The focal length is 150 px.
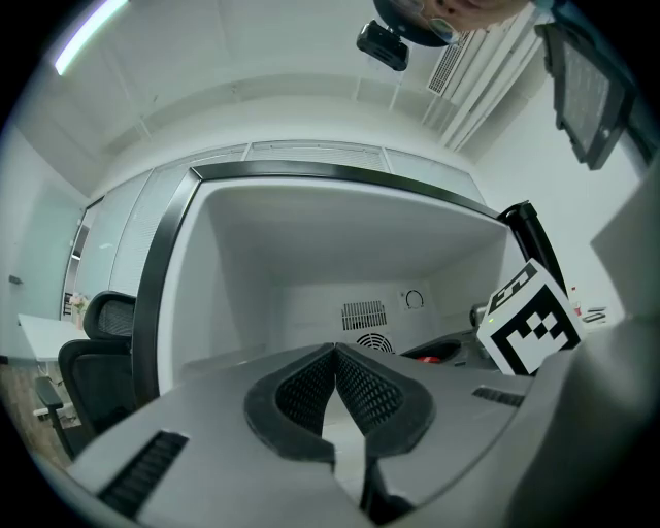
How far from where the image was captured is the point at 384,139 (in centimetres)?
115.9

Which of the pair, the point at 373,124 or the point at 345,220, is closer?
the point at 345,220

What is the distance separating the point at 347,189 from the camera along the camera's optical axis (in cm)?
9.8

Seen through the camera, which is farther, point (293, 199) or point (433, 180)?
point (433, 180)

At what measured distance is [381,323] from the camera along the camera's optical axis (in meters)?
0.276

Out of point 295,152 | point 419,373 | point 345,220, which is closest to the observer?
point 419,373

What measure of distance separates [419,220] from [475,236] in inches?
4.65

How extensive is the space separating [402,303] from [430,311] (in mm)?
77

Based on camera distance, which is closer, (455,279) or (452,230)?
(452,230)

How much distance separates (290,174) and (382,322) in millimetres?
279

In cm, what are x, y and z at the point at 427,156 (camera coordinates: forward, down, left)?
(117.3, -103.2, -90.4)

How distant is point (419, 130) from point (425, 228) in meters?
2.143

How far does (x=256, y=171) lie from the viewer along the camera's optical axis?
0.088 meters

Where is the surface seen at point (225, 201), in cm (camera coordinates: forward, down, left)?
(8.9, -4.2, 7.3)

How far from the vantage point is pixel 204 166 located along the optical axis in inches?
3.29

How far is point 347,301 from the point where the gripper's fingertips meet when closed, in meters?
0.170

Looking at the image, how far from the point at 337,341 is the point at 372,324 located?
0.073 m

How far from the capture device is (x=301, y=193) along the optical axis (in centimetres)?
9.6

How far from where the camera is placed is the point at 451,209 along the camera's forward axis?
0.119 meters

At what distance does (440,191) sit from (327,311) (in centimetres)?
23.8

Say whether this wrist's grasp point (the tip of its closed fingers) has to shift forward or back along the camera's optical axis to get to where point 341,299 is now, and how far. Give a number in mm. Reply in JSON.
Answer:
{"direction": "forward", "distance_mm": 168}

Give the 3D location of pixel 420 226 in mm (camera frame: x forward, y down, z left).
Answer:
(141, -38, -88)

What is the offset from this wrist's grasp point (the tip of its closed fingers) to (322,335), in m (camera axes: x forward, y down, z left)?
(0.139, 0.068, 0.026)

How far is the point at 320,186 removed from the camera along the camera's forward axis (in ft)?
0.308

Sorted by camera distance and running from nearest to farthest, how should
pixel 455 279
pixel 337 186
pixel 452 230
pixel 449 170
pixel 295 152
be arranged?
pixel 337 186 → pixel 452 230 → pixel 455 279 → pixel 295 152 → pixel 449 170

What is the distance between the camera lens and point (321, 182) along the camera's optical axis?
0.311 ft

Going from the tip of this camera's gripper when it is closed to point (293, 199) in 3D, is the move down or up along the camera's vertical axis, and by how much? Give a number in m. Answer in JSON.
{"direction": "up", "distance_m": 0.098}
